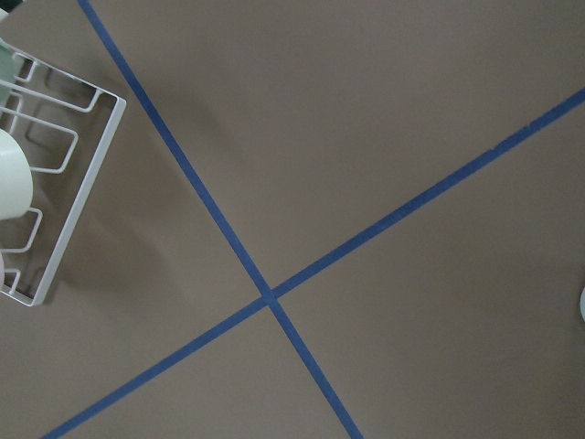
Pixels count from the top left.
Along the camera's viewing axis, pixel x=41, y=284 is 16.5 inches out.
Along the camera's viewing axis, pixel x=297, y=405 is 15.3 inches out.
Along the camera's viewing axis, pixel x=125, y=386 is 16.4 inches out.
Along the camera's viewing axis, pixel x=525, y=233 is 14.1 inches out.
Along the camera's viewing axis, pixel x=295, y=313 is 15.3 inches out.
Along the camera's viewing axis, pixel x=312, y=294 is 15.2 inches out.
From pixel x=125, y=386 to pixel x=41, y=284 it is 5.1 inches.
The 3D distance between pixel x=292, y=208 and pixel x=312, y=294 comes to 3.2 inches.
